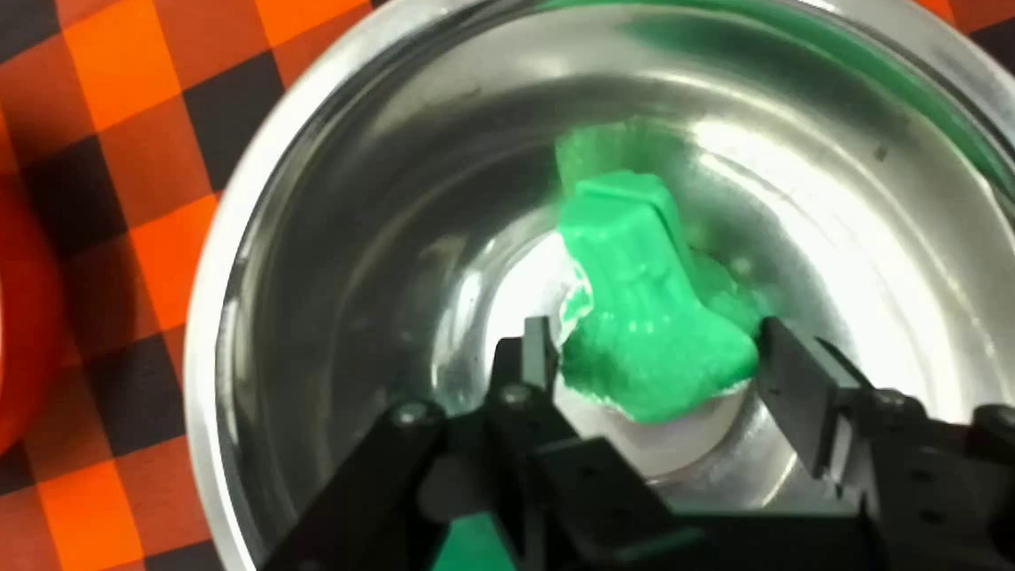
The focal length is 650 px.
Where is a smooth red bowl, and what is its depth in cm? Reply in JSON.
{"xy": [12, 285], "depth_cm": 20.6}
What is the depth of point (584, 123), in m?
0.178
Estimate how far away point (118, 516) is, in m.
0.257
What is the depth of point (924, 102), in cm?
13.1
